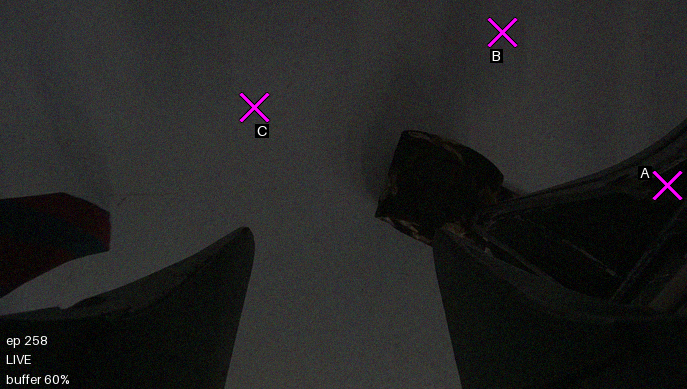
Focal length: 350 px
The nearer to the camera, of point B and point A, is point A.
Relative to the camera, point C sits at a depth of 211 mm.
